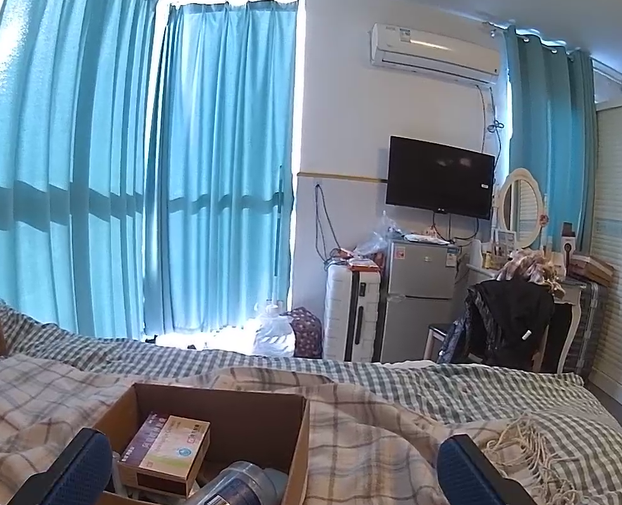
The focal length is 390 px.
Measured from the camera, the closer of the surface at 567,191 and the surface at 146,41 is the surface at 146,41.
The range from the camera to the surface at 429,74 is 7.7 feet.
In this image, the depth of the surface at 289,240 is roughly 8.4 feet.
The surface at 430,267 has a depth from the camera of 7.0 feet.
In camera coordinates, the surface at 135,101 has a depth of 6.5 feet.
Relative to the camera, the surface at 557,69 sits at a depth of 7.5 feet.
